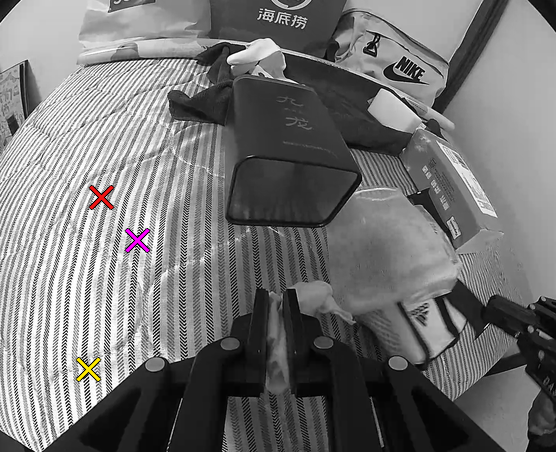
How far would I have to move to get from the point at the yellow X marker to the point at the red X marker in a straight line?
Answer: Somewhere around 124 mm.
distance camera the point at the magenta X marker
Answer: I'd say 141 mm.
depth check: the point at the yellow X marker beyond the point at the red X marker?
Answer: No
